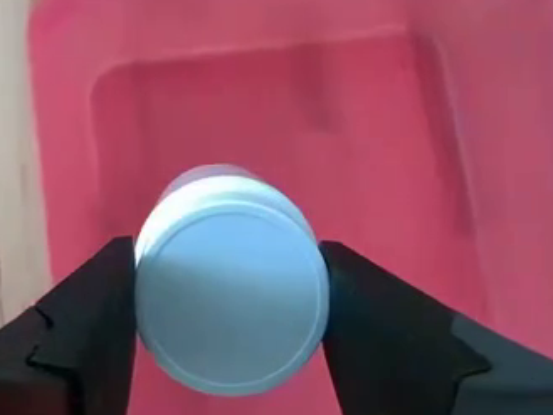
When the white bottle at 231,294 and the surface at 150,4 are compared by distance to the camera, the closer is the white bottle at 231,294.
